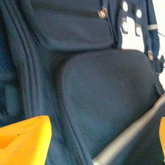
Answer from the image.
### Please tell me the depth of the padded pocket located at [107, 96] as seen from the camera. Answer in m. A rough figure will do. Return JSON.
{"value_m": 0.21}

